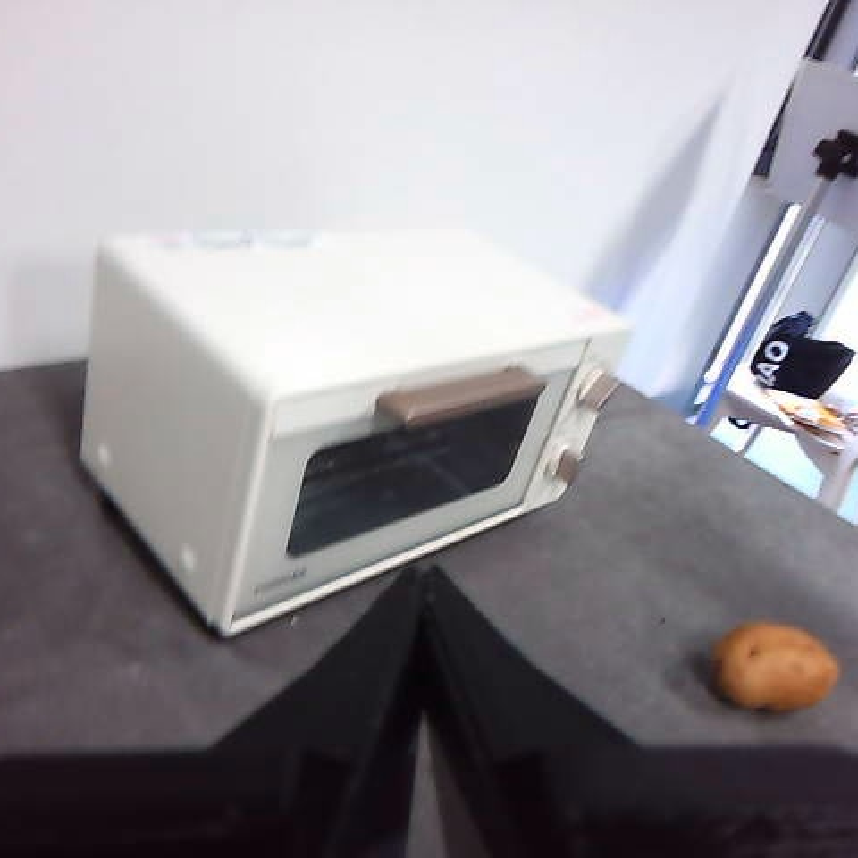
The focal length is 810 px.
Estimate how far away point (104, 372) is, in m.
0.559
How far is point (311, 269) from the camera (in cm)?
58.2
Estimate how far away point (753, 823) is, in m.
0.051
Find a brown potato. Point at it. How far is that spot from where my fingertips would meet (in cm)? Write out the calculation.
Where the fingertips would meet: at (427, 624), depth ≈ 12.3 cm
Brown potato: at (771, 665), depth ≈ 59.2 cm
Ahead = object depth − fingertip depth = 59.2 − 12.3 = 46.9 cm
Right of the fingertips ≈ 25.3 cm
Down from the fingertips ≈ 14.2 cm
Total distance = √(ahead² + right² + down²) = √(46.9² + 25.3² + 14.2²) = 55.1 cm
